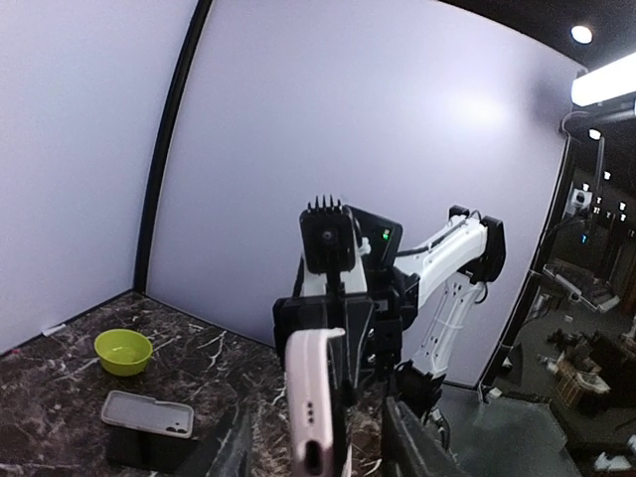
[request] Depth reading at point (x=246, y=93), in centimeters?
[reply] 78.4
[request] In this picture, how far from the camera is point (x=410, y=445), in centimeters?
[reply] 6.7
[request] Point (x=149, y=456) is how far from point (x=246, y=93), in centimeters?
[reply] 78.6
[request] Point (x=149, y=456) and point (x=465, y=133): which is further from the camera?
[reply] point (x=465, y=133)
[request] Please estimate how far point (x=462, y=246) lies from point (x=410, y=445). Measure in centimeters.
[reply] 43.5
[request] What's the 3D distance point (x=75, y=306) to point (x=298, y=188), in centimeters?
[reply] 61.5
